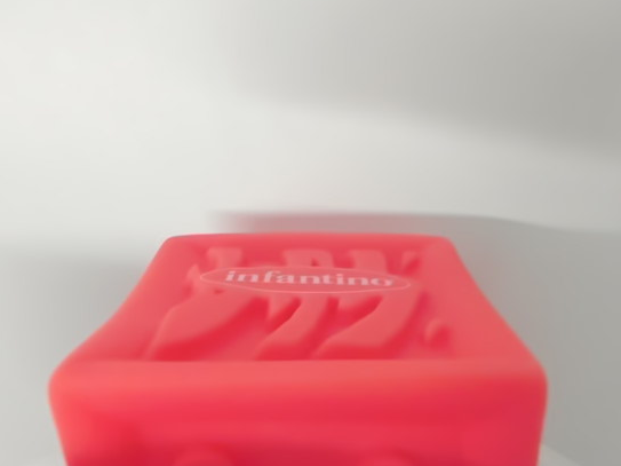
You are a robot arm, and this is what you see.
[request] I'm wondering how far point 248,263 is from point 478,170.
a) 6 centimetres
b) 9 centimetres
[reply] a
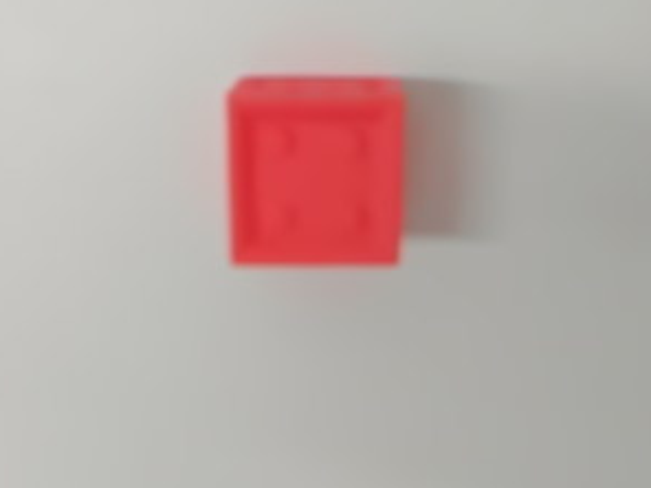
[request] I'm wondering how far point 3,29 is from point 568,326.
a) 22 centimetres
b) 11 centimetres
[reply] a
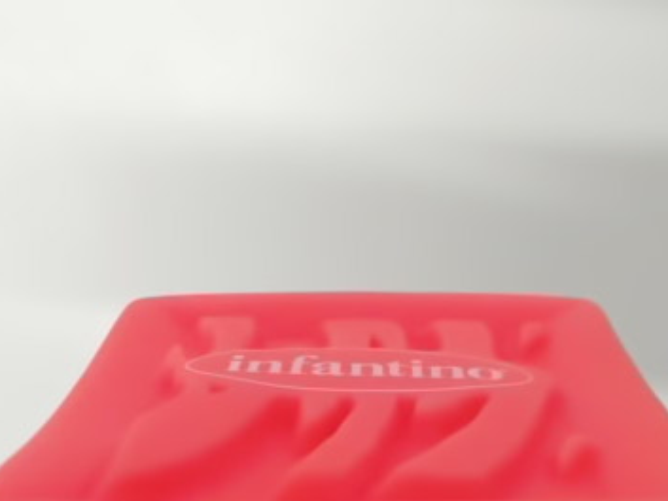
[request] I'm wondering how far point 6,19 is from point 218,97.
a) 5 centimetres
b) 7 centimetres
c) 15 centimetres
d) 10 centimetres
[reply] a
